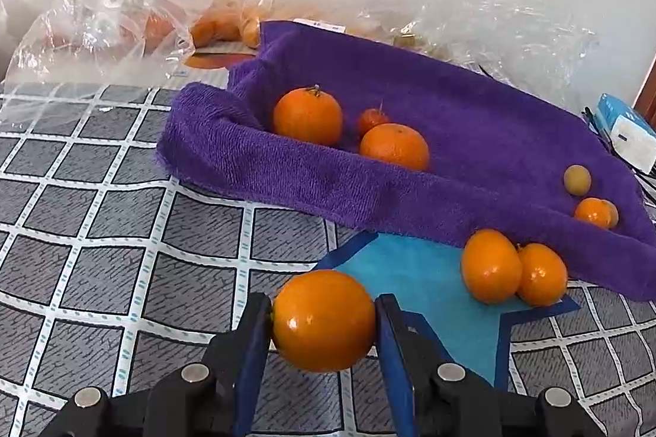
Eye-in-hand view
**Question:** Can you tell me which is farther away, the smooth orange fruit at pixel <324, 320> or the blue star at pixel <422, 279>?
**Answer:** The blue star

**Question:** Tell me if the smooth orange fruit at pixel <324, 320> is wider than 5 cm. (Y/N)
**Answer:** N

